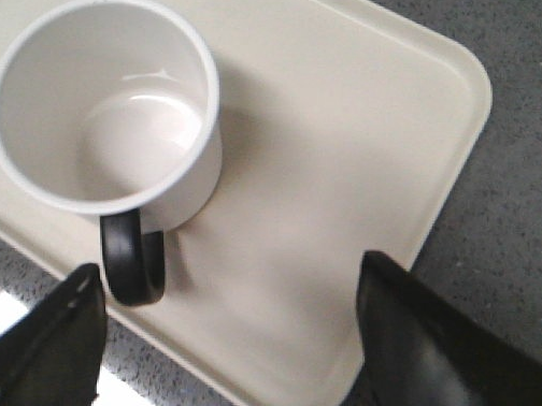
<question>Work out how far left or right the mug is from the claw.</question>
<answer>left: 7.7 cm</answer>
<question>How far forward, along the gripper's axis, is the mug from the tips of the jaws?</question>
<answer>around 19.3 cm</answer>
